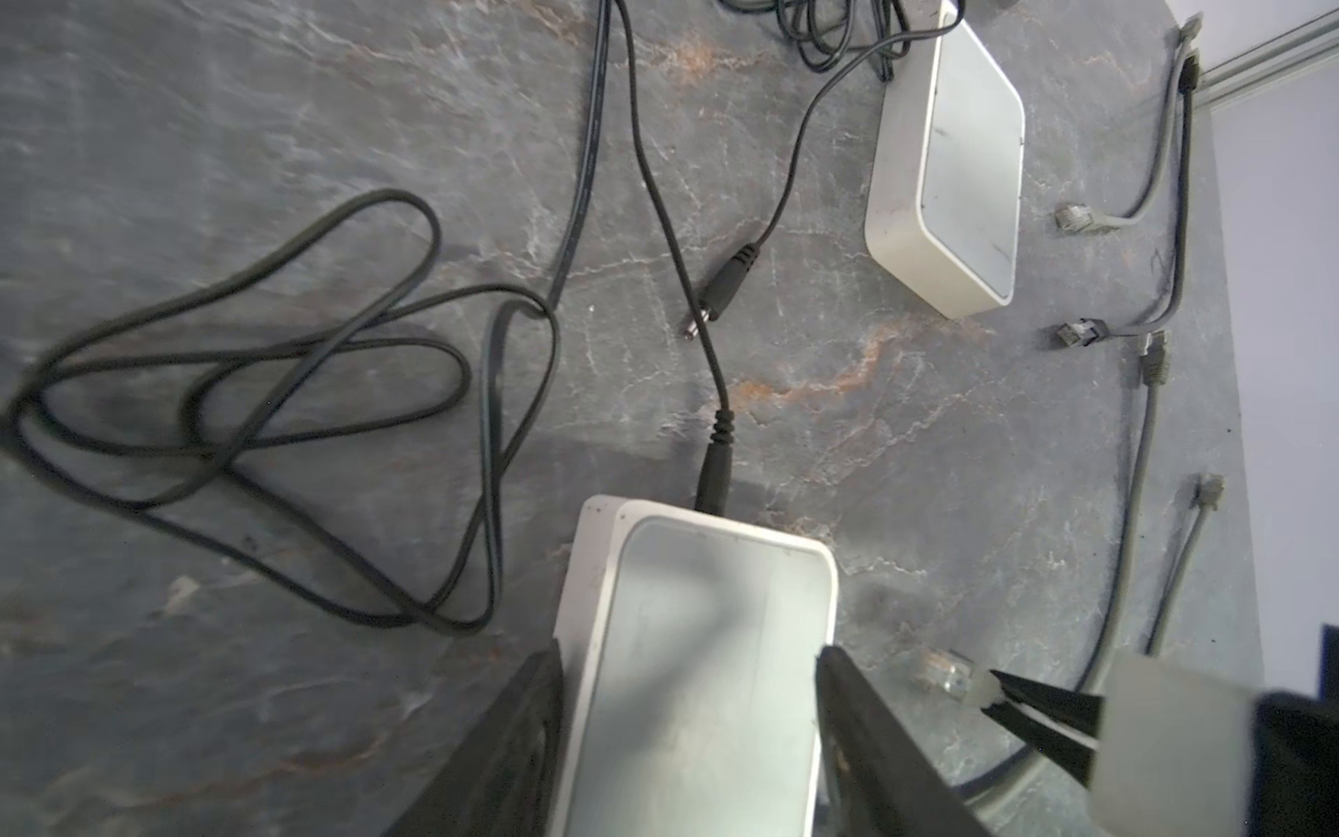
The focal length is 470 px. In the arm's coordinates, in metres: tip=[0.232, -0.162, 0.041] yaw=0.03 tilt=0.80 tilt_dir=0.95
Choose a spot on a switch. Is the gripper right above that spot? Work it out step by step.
Switch: at (717, 579)
Spot straight below the gripper: (659, 675)
Error right in the picture ≈ 0.015 m
Error up in the picture ≈ 0.017 m
Picture right, in the arm's axes = (cos(yaw), sin(yaw)) = (cos(0.03), sin(0.03)) = (1.000, 0.030)
Picture up, in the arm's axes = (-sin(yaw), cos(yaw)) = (-0.030, 1.000)
Move = error right × picture right + error up × picture up = 0.015 × (1.000, 0.030) + 0.017 × (-0.030, 1.000) = (0.014, 0.017) m
Target = tip + move = (0.232, -0.162) + (0.014, 0.017) = (0.246, -0.145) m
Distance to move = √(0.014² + 0.017²) = 0.022 m
Lined up (within 0.02 m)? 0.022 ≥ 0.02, so no
